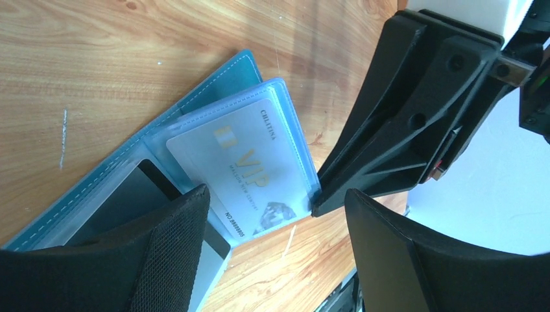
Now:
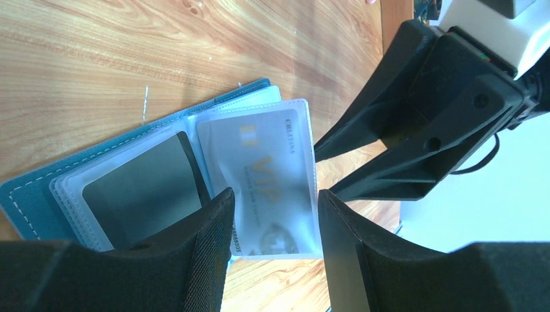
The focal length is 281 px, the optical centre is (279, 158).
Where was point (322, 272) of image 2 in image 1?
[312, 274]
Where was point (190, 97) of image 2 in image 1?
[133, 114]
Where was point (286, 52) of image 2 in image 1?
[269, 43]
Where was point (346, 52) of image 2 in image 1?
[350, 33]
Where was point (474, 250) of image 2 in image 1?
on the gripper
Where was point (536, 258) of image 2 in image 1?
on the gripper
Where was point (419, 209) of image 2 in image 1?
[428, 195]
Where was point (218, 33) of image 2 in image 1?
[169, 30]
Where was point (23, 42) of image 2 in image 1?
out of view
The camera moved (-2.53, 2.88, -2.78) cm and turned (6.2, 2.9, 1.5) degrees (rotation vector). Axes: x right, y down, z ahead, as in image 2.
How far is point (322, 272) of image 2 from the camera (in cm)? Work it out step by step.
Same point in image 1: (312, 274)
Lens distortion: small
Without the rotation = (312, 274) rotated by (-6.2, -2.9, -1.5) degrees = (303, 310)
Parallax in y = 310 - 272 = 38 px
Pixels from centre = 310 - 158 = 152 px
Depth = (focal length * move down - pixels from centre * move ahead) / parallax = (281 * 2.88 - 152 * (-2.78)) / 38 = (809.28 - (-422.56)) / 38 = 1231.84 / 38 = 32.4 cm
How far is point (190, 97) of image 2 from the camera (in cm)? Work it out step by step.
Same point in image 1: (133, 114)
Lens distortion: small
Without the rotation = (133, 114) rotated by (-6.2, -2.9, -1.5) degrees = (115, 148)
Parallax in x = 115 - 190 = -75 px
Pixels from centre = 115 - 279 = -164 px
Depth = (focal length * move right - pixels from centre * move ahead) / parallax = (281 * (-2.53) - (-164) * (-2.78)) / (-75) = (-710.93 - 455.92) / (-75) = -1166.85 / (-75) = 15.6 cm
